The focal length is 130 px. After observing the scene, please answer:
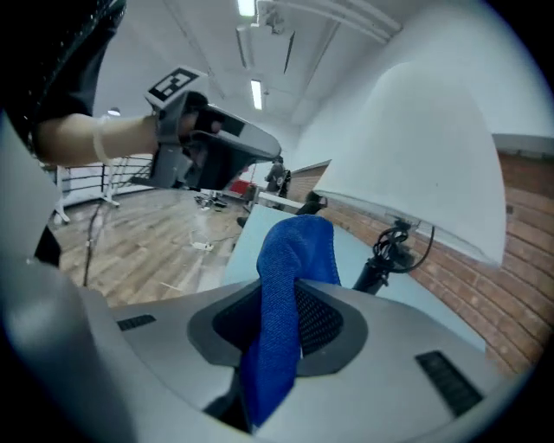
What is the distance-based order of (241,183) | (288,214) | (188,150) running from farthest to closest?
(241,183) → (288,214) → (188,150)

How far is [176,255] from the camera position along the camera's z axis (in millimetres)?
1202

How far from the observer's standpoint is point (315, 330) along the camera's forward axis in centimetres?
6.9

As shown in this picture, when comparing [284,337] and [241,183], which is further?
[241,183]

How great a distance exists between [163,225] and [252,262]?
2.109 m

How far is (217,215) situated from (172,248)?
146.5 centimetres

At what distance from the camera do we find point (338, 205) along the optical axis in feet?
4.394

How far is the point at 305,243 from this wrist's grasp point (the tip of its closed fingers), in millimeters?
42

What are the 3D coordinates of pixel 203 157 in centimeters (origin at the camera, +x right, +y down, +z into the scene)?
(-9.7, -7.7, 14.6)

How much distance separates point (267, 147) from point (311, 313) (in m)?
0.174

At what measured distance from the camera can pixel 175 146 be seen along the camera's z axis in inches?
4.28

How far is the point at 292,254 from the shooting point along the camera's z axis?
0.330ft

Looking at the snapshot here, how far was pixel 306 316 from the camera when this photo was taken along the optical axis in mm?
80

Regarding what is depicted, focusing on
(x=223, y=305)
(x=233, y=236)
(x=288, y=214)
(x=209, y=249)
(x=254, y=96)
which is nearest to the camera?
(x=223, y=305)

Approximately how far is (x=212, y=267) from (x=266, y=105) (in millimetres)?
4465

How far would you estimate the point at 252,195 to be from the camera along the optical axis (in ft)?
11.872

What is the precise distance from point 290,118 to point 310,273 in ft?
16.269

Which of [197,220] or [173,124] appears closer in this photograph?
[173,124]

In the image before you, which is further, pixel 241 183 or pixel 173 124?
pixel 241 183

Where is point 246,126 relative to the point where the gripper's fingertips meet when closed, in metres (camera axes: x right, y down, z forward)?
(-0.031, -0.157, 0.024)

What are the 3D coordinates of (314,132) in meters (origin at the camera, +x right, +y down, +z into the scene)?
(0.738, -1.752, 2.402)

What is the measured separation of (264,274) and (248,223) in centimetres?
50.0

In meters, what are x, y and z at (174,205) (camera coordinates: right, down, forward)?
(-2.281, -0.248, 2.400)

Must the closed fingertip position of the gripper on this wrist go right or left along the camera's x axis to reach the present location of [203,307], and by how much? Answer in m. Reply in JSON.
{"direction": "left", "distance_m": 0.033}

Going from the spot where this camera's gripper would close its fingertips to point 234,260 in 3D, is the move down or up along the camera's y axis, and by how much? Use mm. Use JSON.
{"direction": "down", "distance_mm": 55}

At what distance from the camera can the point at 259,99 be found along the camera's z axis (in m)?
2.659

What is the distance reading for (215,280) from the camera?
1.144 metres
